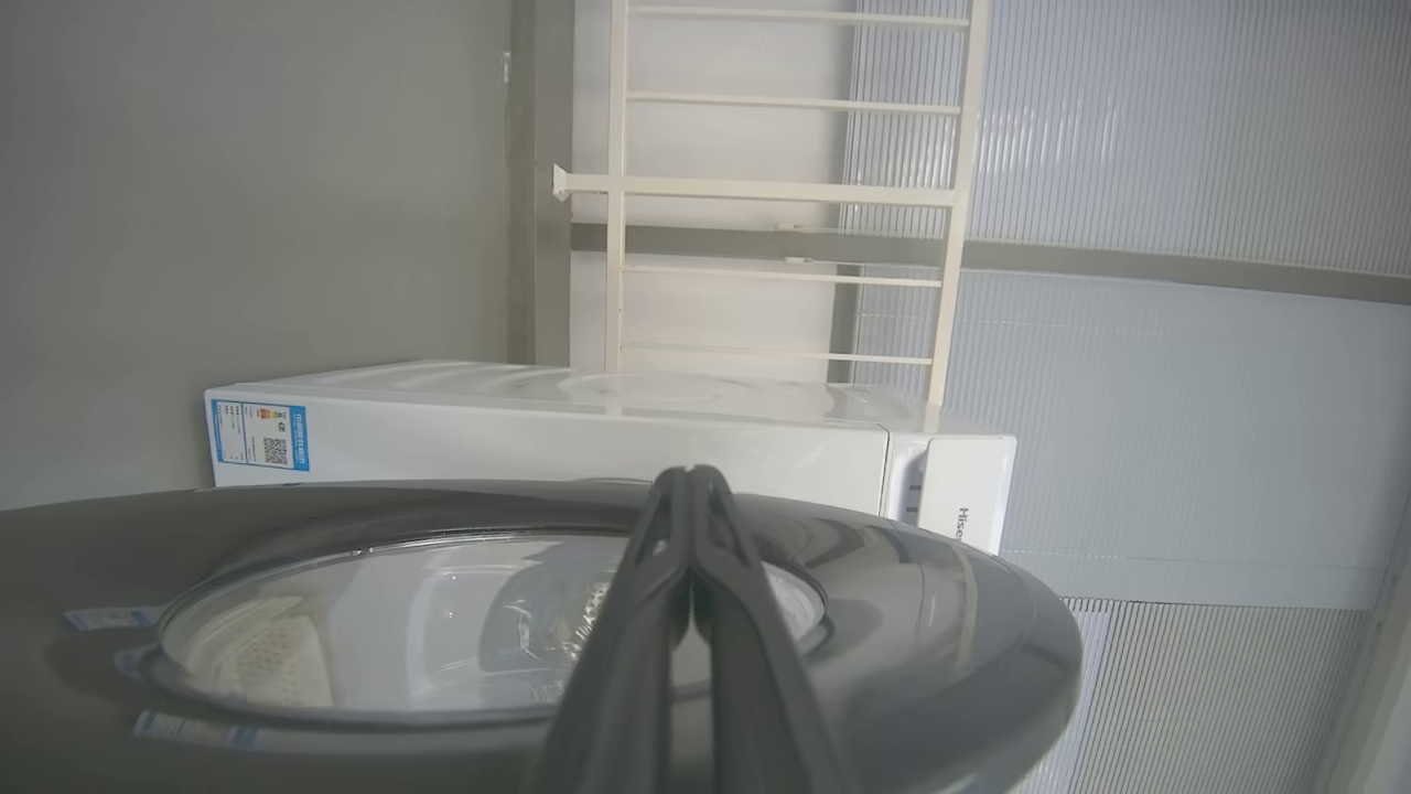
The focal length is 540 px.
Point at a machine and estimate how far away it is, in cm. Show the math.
Position in the image: (550, 429)
Edge pixels: (204, 406), (1011, 476)
Span in the image = √((1011 − 204)² + (476 − 406)²) = 810 px
Real span ≈ 75.6 cm
Depth = focal length × real span / span in the image = 540 × 75.6 / 810 = 50.4 cm
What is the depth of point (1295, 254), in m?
1.098
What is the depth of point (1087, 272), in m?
1.156
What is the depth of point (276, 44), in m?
0.571
